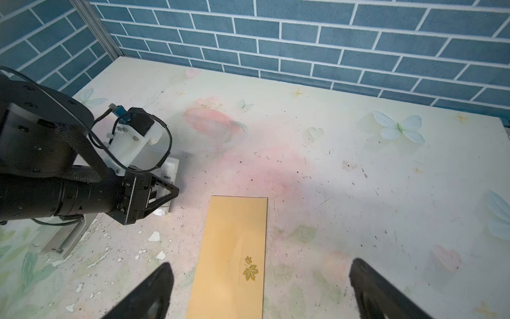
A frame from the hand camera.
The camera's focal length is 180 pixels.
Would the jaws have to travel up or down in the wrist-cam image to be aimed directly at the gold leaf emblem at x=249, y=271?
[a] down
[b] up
[a] down

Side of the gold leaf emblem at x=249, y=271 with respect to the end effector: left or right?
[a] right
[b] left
[b] left

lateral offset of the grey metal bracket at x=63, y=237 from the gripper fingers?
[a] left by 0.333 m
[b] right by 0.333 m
[a] left by 0.333 m

